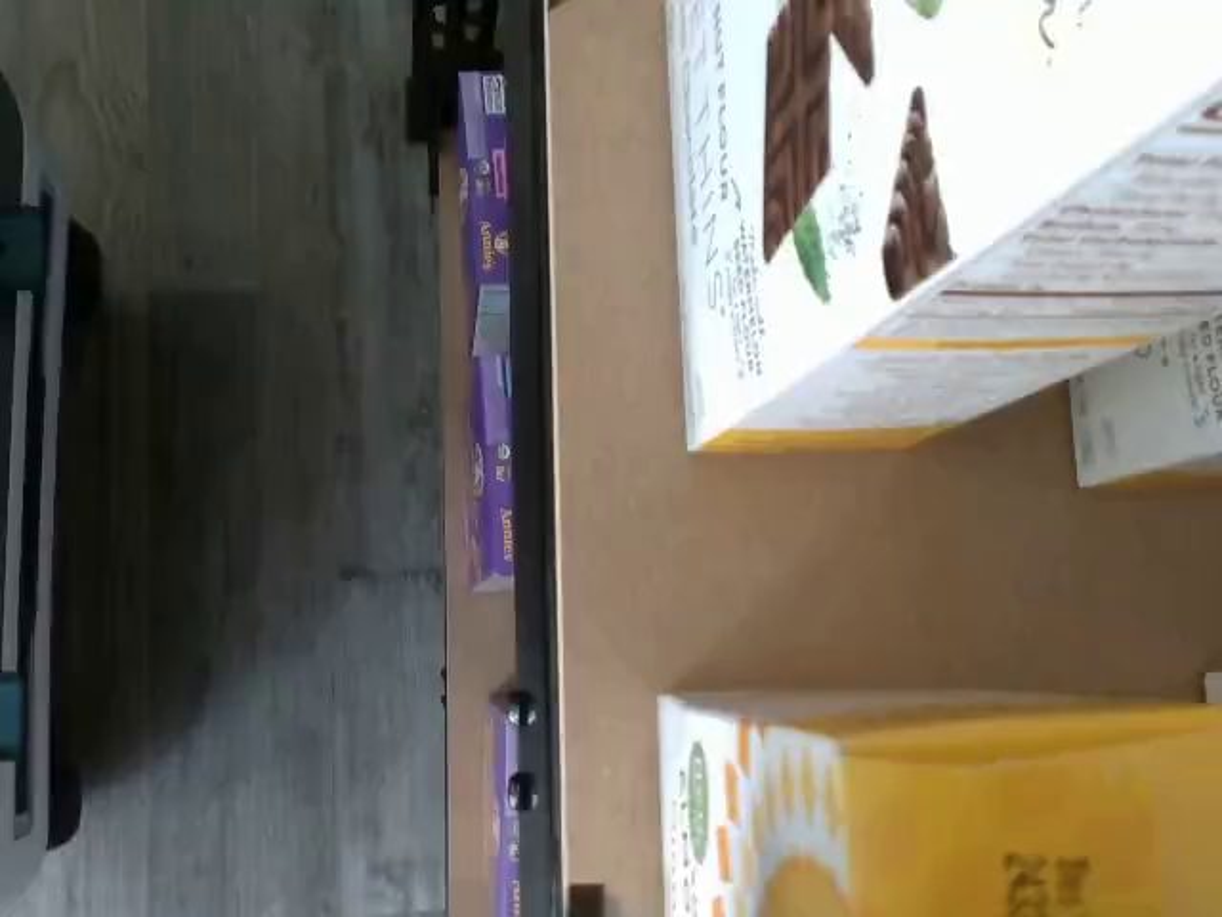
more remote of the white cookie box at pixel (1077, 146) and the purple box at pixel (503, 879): the purple box
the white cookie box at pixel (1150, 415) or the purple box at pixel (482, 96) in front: the white cookie box
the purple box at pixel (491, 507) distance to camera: 704 millimeters
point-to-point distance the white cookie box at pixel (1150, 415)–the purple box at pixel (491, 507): 498 millimeters
